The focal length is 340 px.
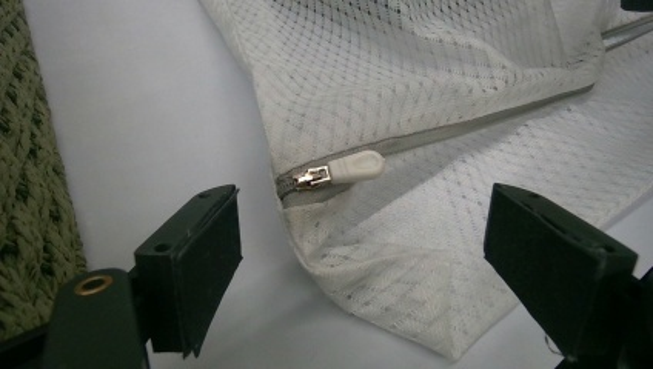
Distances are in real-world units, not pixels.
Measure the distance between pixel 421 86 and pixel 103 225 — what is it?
0.472ft

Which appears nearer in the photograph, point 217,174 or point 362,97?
point 362,97

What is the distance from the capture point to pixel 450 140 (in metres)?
0.17

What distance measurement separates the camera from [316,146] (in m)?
0.12

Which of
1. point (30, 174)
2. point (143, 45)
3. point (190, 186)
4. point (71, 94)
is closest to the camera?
point (30, 174)

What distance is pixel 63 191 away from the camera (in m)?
0.14

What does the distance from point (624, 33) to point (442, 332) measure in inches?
10.05

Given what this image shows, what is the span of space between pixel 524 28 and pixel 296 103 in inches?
6.27

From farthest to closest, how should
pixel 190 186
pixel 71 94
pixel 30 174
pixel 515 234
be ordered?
pixel 71 94, pixel 190 186, pixel 30 174, pixel 515 234

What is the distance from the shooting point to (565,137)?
0.17 meters

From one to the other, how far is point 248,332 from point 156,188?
78mm

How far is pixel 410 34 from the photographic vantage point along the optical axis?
0.606ft

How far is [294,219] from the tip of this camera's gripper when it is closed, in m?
0.02

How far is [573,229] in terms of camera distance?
0.230ft

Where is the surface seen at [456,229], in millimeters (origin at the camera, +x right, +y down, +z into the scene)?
(56, 19, 144)

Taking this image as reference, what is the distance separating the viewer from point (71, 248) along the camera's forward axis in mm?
119

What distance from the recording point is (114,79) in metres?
0.19

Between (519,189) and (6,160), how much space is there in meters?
0.16

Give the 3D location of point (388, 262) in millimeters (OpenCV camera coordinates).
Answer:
(25, 31, 132)

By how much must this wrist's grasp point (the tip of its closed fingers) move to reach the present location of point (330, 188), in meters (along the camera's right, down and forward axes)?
(-0.008, -0.006, 0.002)

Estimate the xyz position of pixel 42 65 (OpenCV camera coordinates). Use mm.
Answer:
(-168, -71, 196)

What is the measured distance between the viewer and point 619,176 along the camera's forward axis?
0.16 m

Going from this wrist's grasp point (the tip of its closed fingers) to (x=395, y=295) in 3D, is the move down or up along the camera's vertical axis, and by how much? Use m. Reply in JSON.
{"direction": "down", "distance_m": 0.034}

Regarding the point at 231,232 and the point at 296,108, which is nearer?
the point at 231,232

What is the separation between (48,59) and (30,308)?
0.18 meters

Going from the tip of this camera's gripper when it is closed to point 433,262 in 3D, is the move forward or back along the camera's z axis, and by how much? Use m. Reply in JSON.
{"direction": "forward", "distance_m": 0.021}

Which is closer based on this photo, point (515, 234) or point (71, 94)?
point (515, 234)
